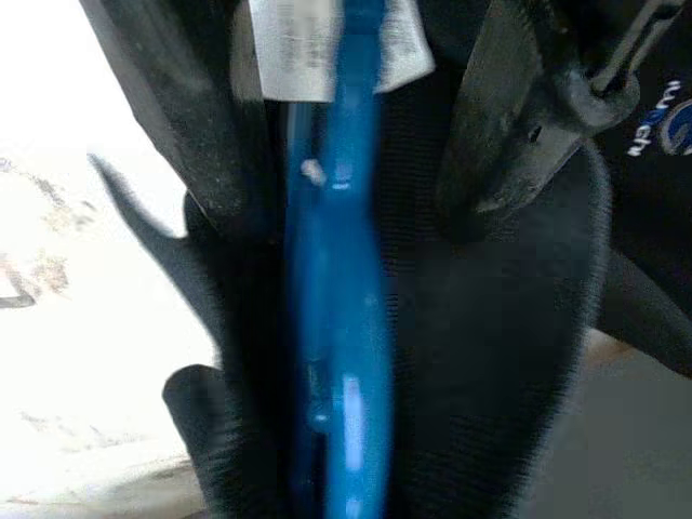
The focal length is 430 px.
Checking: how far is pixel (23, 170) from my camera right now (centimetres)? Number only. 74.2
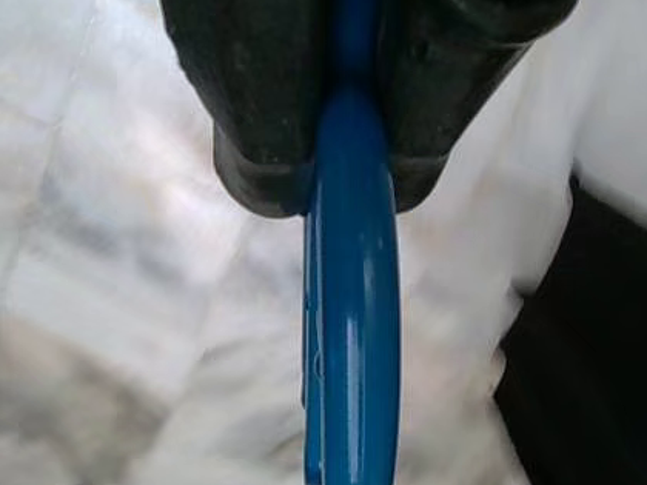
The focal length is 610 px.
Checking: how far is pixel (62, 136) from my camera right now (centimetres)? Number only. 84.1
